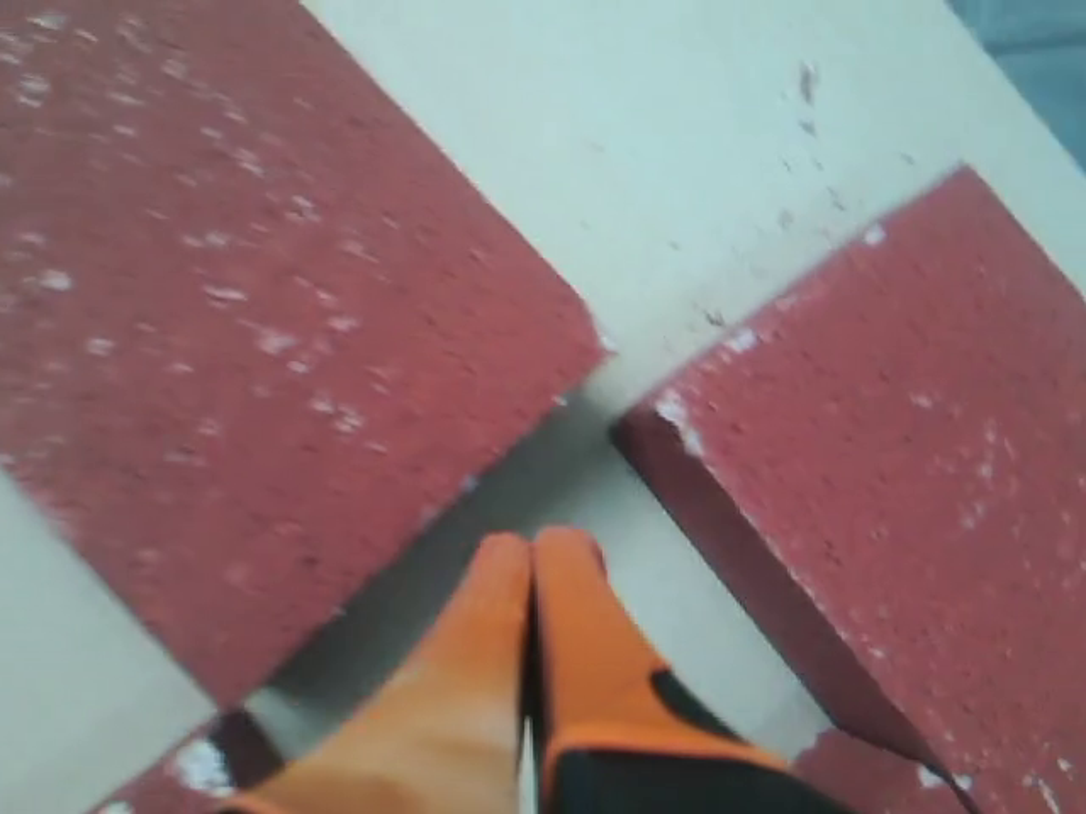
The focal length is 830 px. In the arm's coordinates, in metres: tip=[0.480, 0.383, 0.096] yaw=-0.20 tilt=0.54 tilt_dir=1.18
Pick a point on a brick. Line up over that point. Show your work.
Brick: at (869, 458)
Going straight down, the gripper lands at: (498, 566)
Error right in the image ≈ 0.092 m
Error up in the image ≈ 0.027 m
Image right, in the arm's axes = (cos(yaw), sin(yaw)) = (cos(-0.20), sin(-0.20)) = (0.980, -0.199)
Image up, in the arm's axes = (-sin(yaw), cos(yaw)) = (0.199, 0.980)
Move = error right × image right + error up × image up = 0.092 × (0.980, -0.199) + 0.027 × (0.199, 0.980) = (0.096, 0.008) m
Goal = tip + move = (0.480, 0.383) + (0.096, 0.008) = (0.576, 0.391) m
Distance to move = √(0.096² + 0.008²) = 0.096 m
Lined up before the move (within 0.02 m)? 0.096 ≥ 0.02, so no
